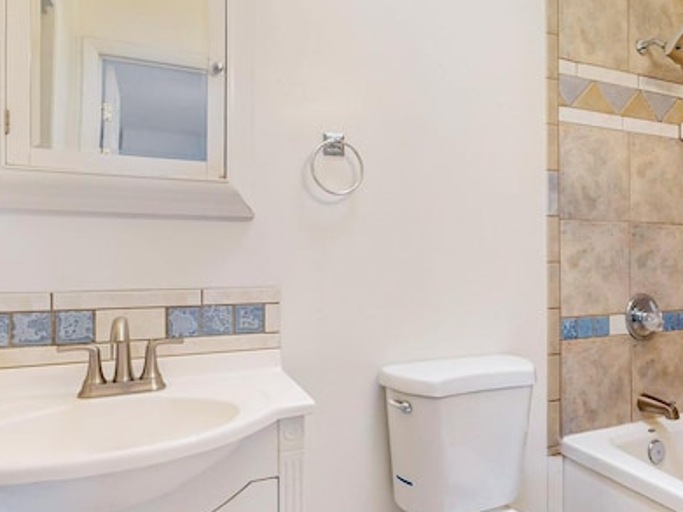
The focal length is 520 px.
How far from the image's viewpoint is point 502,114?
1624mm

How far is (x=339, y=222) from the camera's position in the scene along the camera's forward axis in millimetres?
1440

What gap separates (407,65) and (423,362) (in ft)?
2.87

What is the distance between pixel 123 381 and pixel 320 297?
0.51 metres

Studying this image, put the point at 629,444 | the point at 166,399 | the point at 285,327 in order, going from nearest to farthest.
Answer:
1. the point at 166,399
2. the point at 285,327
3. the point at 629,444

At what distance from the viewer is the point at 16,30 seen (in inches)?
46.7

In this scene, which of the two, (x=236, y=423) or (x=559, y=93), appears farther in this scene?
(x=559, y=93)

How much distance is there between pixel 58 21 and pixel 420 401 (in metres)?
1.23

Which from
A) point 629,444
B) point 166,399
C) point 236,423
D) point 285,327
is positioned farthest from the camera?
point 629,444

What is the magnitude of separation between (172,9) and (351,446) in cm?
122

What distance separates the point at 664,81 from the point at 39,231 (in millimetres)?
2094

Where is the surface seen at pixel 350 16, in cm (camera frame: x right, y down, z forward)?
(3, -67, 146)

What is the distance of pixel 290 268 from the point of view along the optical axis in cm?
140

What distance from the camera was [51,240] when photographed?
1226 millimetres

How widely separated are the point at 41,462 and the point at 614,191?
1777mm

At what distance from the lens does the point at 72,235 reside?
4.06ft

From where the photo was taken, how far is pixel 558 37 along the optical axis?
169cm

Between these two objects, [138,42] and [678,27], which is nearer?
[138,42]

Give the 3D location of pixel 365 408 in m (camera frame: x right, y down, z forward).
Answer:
(0.08, 0.43, 1.47)

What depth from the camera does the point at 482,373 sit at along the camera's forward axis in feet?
4.53

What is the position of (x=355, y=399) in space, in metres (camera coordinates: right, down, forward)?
(0.05, 0.40, 1.46)

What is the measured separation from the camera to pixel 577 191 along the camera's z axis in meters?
1.70
